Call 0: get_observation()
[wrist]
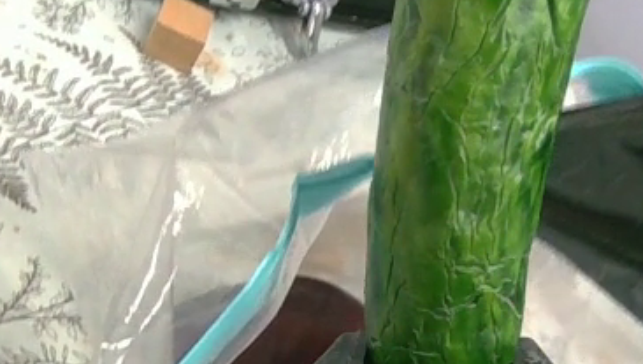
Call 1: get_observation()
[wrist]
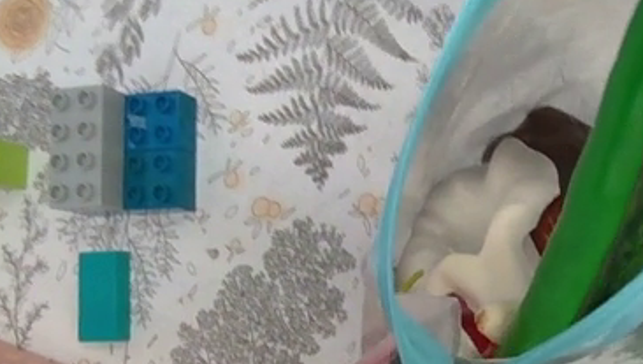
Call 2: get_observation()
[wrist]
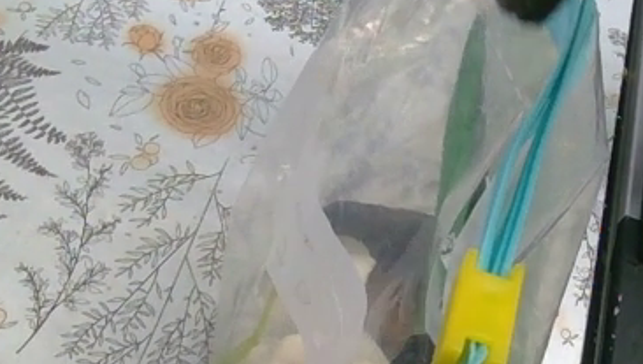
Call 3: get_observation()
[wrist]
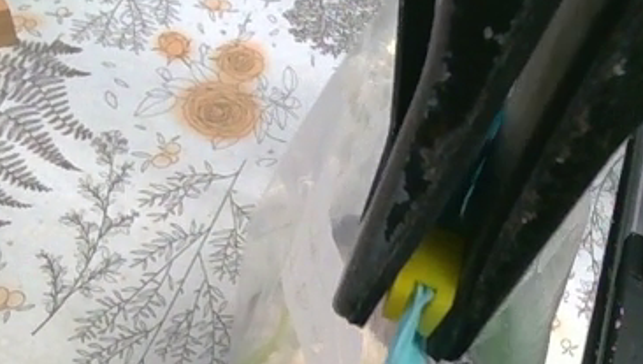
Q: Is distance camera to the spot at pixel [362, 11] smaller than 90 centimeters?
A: Yes
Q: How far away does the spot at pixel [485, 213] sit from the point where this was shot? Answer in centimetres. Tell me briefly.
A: Approximately 9.3 centimeters.
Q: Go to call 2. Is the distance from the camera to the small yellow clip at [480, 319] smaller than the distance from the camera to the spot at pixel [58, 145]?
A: Yes
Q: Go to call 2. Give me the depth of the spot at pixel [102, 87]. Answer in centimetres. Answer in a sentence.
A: It's 43.1 centimeters away.
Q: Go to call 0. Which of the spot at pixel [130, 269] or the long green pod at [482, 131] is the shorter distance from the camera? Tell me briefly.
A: Going with the long green pod at [482, 131].
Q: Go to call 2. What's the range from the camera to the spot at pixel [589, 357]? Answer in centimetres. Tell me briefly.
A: Maybe 36.9 centimeters.
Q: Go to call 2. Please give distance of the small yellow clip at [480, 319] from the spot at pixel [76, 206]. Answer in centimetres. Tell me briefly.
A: 32.2 centimeters
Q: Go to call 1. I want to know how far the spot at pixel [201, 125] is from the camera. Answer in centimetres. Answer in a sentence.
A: It's 44.0 centimeters away.
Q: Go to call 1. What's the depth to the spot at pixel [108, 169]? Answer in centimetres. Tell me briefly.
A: 41.9 centimeters from the camera.
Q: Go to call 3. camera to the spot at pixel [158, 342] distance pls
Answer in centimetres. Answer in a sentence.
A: It's 35.7 centimeters away.
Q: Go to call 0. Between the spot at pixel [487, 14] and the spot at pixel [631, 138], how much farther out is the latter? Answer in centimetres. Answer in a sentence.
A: The spot at pixel [631, 138] sits 5.9 centimeters further back.
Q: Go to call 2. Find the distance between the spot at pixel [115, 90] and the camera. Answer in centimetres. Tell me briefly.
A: Looks like 43.0 centimeters.
